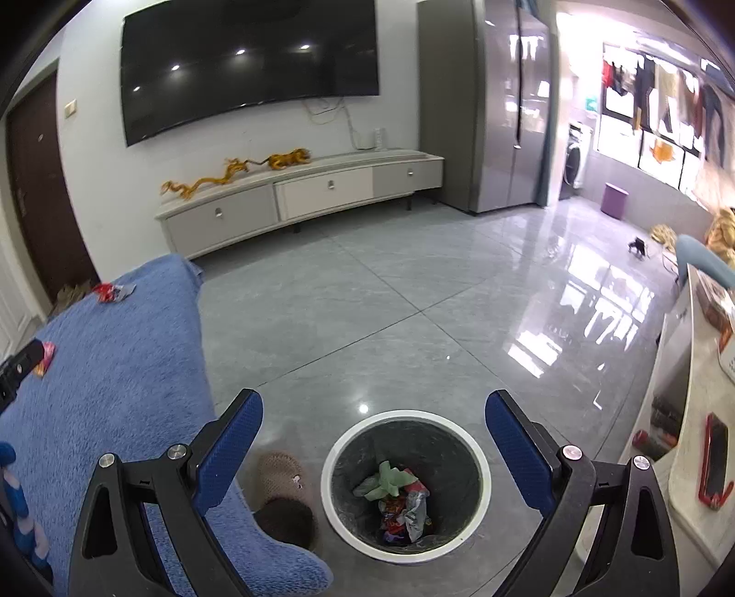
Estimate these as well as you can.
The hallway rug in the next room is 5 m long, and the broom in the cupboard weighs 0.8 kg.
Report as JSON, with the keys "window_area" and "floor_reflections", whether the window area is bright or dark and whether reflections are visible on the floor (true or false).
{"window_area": "bright", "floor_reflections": true}
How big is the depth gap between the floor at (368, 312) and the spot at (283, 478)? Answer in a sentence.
The additional distance from the camera to the floor at (368, 312), beyond the spot at (283, 478), is 20.9in.
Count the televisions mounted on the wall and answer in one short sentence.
There is one television mounted on the wall.
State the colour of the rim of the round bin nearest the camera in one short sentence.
The rim of the bin is white.
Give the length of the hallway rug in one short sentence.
The hallway rug is 5 m long.
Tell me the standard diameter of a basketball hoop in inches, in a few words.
18 inches
